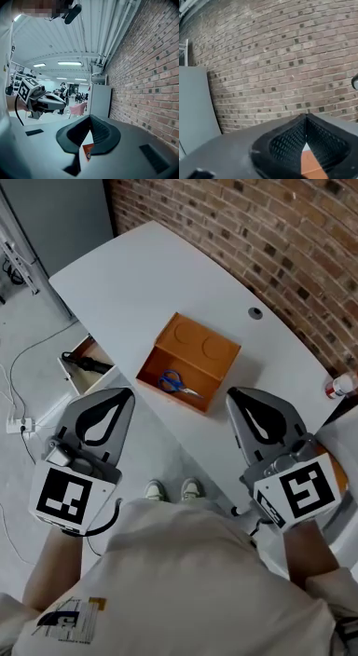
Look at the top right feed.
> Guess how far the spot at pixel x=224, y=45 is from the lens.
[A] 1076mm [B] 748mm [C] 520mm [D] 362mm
[A]
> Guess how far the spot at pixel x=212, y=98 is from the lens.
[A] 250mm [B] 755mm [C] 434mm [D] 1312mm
[D]
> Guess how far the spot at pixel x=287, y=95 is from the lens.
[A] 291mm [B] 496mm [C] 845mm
[C]
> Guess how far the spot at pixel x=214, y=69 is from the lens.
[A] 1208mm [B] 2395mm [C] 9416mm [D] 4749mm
[A]
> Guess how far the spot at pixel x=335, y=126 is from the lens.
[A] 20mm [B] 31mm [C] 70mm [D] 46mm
[C]
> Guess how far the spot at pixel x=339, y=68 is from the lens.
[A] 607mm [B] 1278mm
[A]
